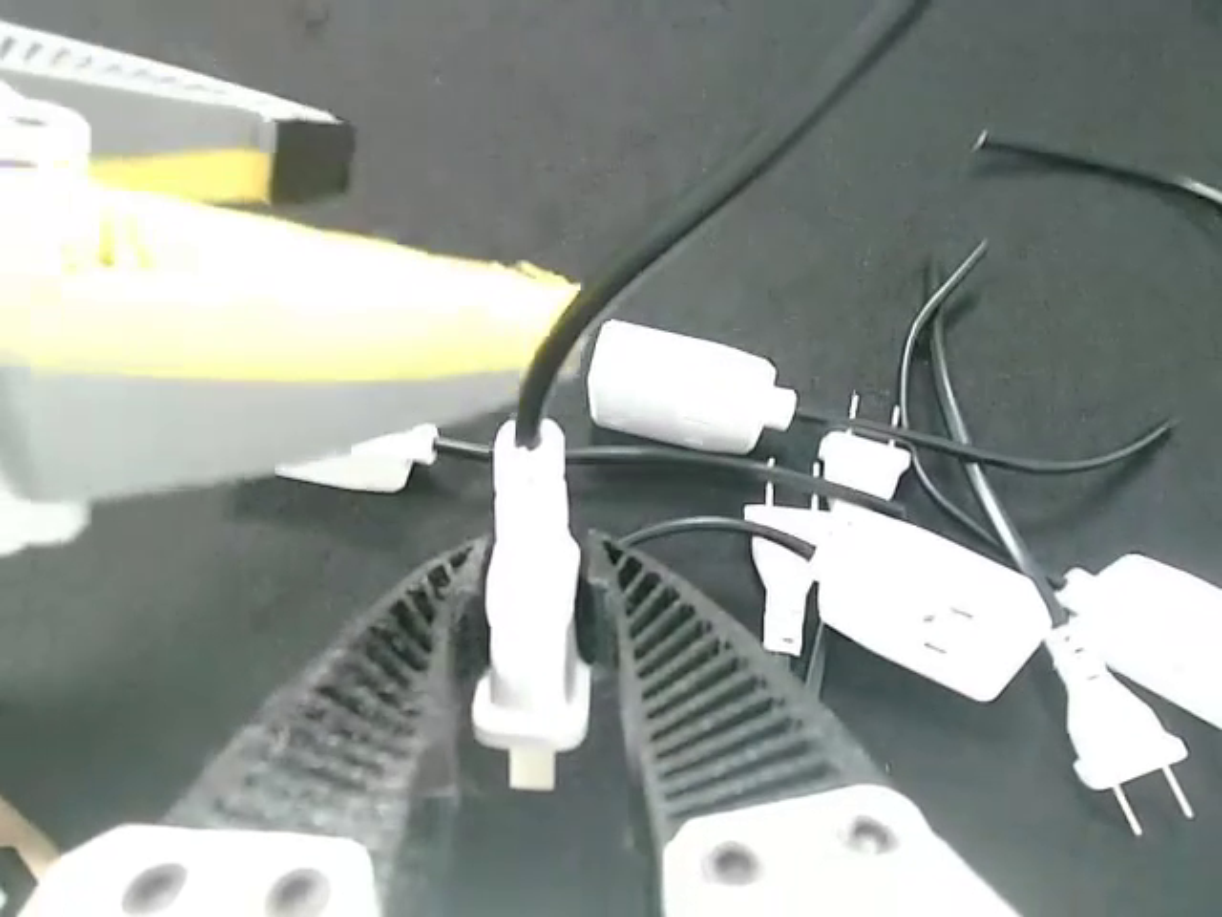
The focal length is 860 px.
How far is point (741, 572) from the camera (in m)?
0.237
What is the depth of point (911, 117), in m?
0.304
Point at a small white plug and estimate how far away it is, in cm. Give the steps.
Location: (1121, 744)
Endpoints: (1076, 765), (1144, 704)
Apparent span = sqrt((1144 - 1076)^2 + (765 - 704)^2) = 91 px
Real span ≈ 2.2 cm
Depth = focal length * real span / apparent span = 860 * 2.2 / 91 = 20.8 cm
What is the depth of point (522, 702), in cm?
11.9
